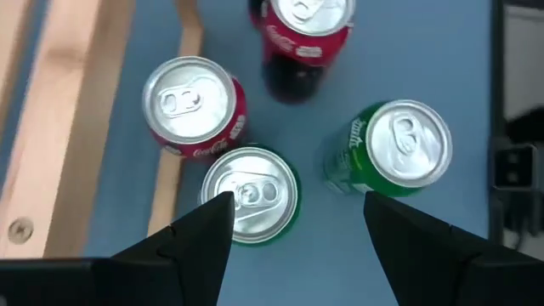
**Is the red cola can at pixel x=307, y=25 on the gripper's right or left side?**
right

**What's the distance between the gripper's fingertips and the green Sprite can at pixel x=250, y=172? Answer in cm. Roughly is fine.**
6cm

**Compute the up-down displacement of the red cola can at pixel x=307, y=25 from the gripper's pointing axis in the end effector's frame. Answer in cm. Roughly is fine.**
up by 7cm

**From this vantage point, how far off is the red cola can at pixel x=307, y=25? Answer in cm. Roughly is fine.**
18cm

